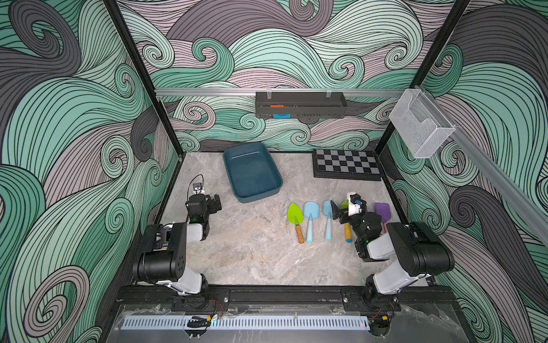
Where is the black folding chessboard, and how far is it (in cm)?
(342, 164), 112.5 cm
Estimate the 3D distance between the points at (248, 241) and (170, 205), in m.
0.431
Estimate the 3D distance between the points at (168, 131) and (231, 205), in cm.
54.2
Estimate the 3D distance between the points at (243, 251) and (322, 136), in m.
0.757
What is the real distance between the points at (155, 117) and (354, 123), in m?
1.033
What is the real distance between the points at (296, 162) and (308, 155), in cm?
9.1
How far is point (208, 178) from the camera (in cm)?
112.0
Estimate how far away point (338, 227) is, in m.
0.932
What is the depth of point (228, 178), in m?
1.030
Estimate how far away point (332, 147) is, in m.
1.261
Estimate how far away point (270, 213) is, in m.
0.977
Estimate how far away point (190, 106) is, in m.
1.050
